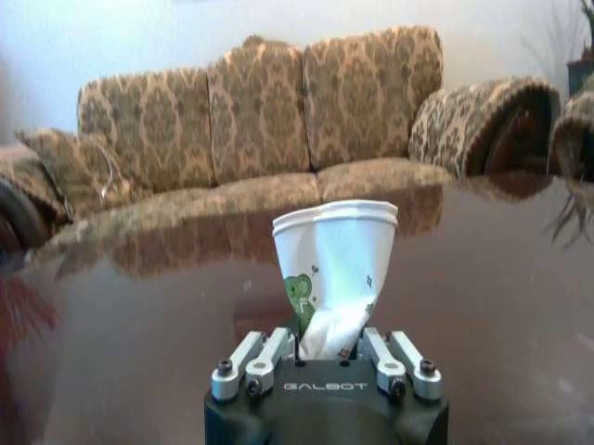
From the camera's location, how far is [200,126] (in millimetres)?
1648

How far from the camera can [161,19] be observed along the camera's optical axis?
72.15 inches

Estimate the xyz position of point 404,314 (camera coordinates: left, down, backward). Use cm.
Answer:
(-9.4, 5.9, -27.1)

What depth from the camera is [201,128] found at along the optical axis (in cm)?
164.8

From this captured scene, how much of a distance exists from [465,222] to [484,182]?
271mm

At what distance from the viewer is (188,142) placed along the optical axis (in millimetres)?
1641

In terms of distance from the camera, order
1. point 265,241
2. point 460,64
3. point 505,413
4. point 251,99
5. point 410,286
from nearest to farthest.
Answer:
point 505,413
point 410,286
point 265,241
point 251,99
point 460,64

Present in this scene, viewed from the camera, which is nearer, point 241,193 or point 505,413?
point 505,413

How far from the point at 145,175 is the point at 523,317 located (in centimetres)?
174.2

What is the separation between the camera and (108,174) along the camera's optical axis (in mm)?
1422

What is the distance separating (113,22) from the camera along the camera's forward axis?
1.835m

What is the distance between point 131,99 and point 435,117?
1.567 metres

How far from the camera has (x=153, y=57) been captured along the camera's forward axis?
186.9 cm

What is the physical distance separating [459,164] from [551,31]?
1.432 m

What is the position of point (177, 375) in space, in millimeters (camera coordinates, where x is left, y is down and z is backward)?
(99, 90, -244)

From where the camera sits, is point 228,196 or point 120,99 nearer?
point 228,196

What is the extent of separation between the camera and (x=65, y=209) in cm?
123.5
